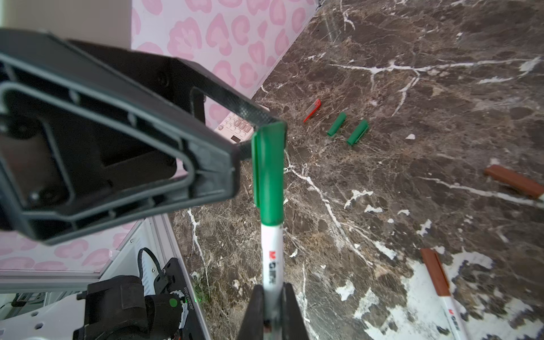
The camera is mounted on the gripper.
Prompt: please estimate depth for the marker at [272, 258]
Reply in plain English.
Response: Estimated at 87 mm.

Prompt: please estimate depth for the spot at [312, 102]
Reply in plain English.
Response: Estimated at 390 mm.

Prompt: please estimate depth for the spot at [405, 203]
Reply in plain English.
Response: Estimated at 241 mm.

